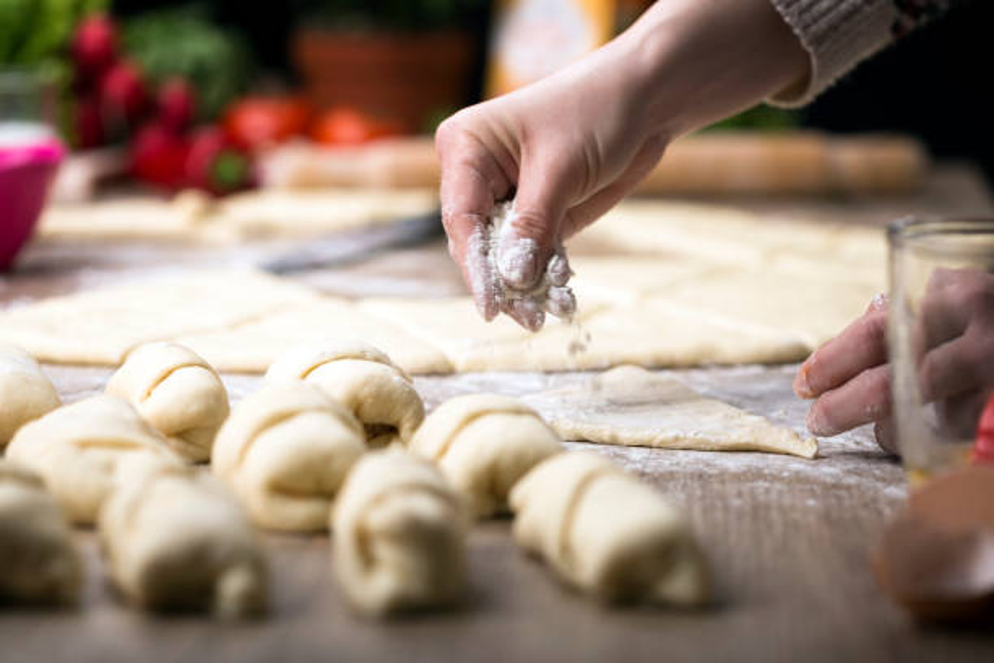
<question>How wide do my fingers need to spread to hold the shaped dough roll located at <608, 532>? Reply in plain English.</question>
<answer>Somewhere near 4.2 cm.</answer>
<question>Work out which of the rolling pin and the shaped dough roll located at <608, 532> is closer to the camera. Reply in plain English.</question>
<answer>The shaped dough roll is the nearer one.</answer>
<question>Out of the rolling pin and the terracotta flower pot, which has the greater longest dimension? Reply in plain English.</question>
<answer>The rolling pin, by longest dimension.</answer>
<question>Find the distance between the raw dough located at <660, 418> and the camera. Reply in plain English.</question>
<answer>Its depth is about 73.9 cm.</answer>
